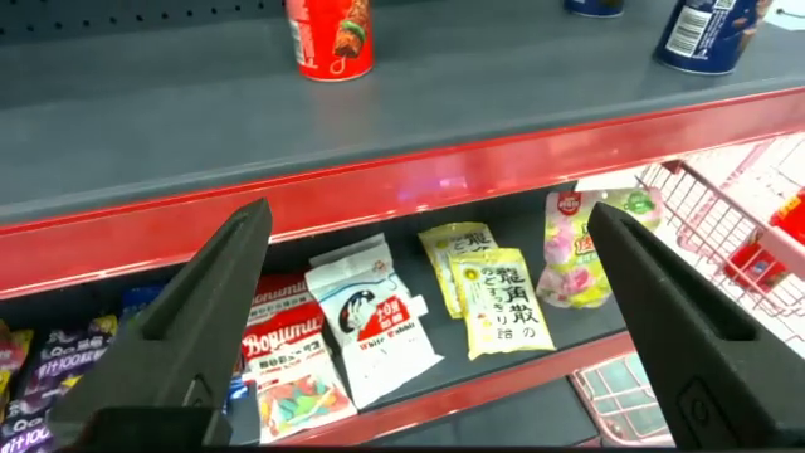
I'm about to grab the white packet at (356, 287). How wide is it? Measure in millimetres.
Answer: I'd estimate 124 mm.
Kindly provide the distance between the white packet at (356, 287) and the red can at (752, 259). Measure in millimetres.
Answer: Around 556 mm.
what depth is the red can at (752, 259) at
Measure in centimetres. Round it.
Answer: 55 cm.
